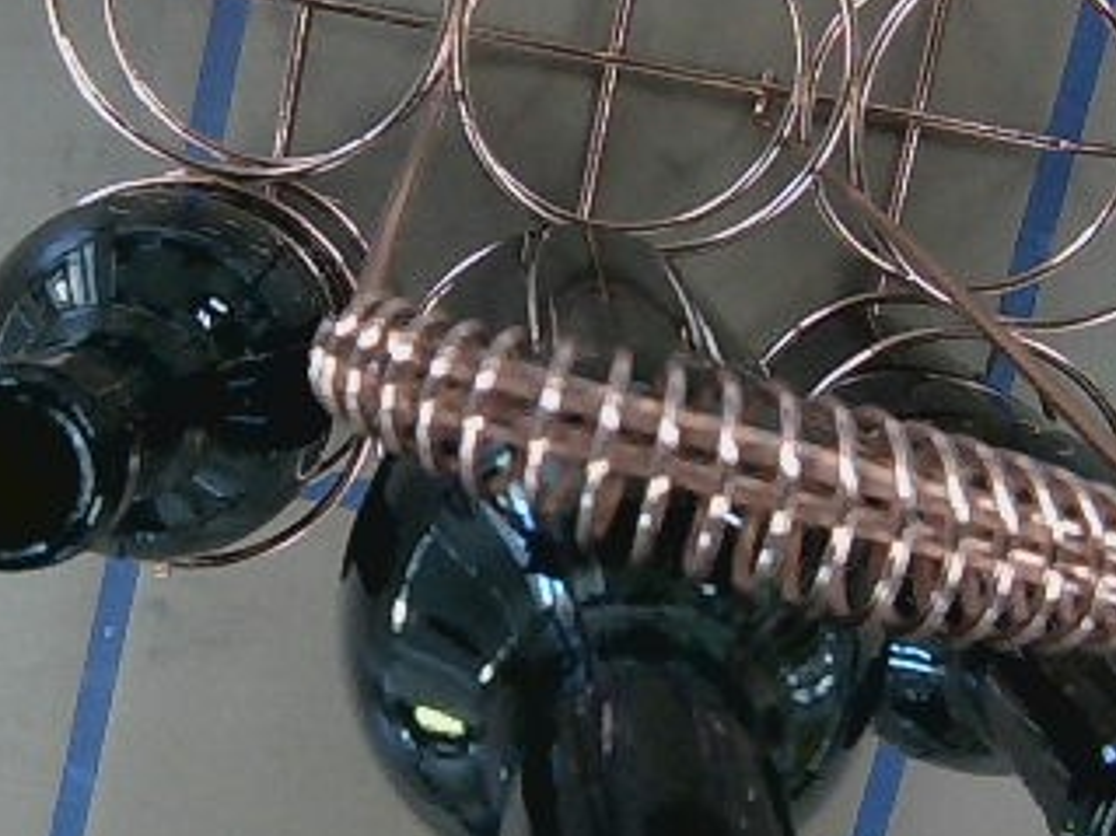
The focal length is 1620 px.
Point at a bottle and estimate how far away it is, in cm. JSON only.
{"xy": [131, 414], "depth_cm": 22.6}
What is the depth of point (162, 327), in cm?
27.0
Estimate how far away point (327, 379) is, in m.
0.15
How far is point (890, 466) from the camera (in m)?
0.15
